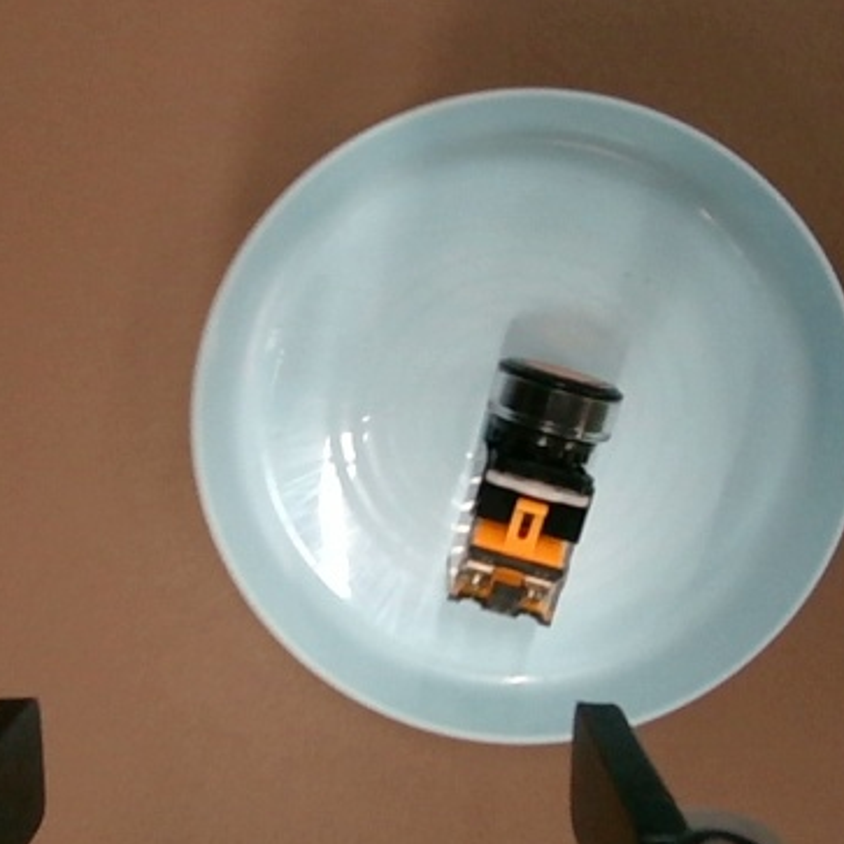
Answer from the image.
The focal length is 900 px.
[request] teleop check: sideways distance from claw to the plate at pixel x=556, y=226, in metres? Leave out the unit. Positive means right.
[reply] 0.064
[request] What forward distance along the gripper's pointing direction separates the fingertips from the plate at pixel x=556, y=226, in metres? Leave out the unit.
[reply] 0.099
